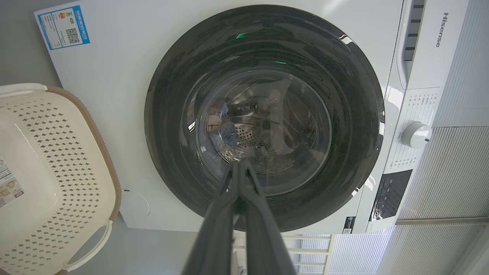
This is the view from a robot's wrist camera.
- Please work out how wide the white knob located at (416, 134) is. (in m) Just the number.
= 0.049
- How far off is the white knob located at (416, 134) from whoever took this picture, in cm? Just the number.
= 33.8
